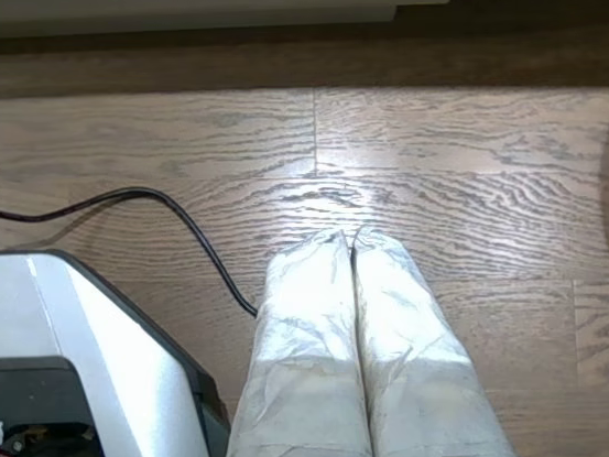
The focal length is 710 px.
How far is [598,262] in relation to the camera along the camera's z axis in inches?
33.37

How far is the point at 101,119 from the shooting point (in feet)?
2.910

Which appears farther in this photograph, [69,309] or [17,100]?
[17,100]

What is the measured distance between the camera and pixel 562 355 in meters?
0.830

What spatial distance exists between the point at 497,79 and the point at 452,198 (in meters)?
0.156

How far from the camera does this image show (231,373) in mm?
826

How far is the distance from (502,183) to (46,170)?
554mm

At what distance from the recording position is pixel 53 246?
861 mm

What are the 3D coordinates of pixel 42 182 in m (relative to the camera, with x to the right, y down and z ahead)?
(-0.323, -0.055, 0.875)

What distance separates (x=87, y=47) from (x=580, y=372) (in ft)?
2.340

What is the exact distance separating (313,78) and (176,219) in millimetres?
239

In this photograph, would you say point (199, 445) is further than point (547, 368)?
No

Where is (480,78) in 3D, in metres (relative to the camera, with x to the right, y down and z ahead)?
(0.212, -0.179, 0.888)

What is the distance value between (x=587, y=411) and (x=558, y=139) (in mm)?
324

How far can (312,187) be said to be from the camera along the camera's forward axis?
0.869 metres

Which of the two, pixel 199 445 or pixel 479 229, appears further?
pixel 479 229

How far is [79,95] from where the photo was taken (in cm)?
89.2

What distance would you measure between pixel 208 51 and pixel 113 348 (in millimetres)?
443

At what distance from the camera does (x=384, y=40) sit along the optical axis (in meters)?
0.898

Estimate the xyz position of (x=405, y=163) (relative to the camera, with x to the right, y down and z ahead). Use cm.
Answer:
(12.1, -7.6, 87.2)

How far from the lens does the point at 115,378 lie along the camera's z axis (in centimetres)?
58.5
